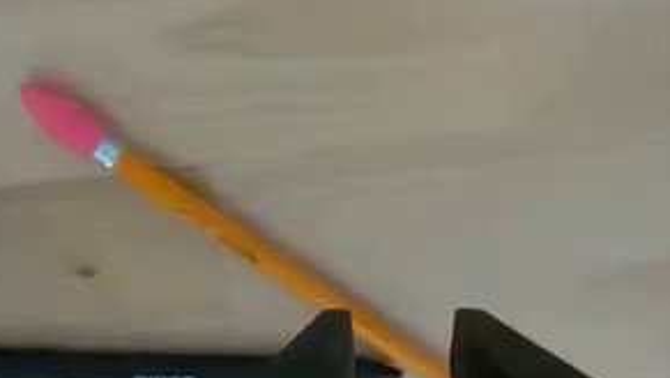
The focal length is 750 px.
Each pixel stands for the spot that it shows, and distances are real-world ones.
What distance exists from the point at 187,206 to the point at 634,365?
0.15 meters

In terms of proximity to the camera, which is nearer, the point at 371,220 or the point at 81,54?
the point at 81,54

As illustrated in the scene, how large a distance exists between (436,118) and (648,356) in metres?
0.11

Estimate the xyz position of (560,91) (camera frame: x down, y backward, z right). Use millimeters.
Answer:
(-27, -208, 62)

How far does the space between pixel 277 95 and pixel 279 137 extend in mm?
12

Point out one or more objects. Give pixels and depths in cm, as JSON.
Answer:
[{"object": "black pen", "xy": [132, 367], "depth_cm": 22.1}]

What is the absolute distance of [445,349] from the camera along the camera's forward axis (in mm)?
91

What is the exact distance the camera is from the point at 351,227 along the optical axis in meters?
0.22

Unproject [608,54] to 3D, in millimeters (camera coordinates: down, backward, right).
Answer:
(-36, -205, 74)

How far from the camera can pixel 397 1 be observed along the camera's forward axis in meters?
0.20

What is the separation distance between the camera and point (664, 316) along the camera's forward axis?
9.36 inches

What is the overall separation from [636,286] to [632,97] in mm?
61

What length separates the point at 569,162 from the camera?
0.21 m

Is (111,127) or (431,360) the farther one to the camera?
(431,360)

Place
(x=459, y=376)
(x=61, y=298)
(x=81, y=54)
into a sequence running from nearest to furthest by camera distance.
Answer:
(x=459, y=376)
(x=81, y=54)
(x=61, y=298)

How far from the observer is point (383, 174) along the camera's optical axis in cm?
21.2

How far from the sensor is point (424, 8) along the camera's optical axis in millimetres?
196

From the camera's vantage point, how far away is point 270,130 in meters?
0.20
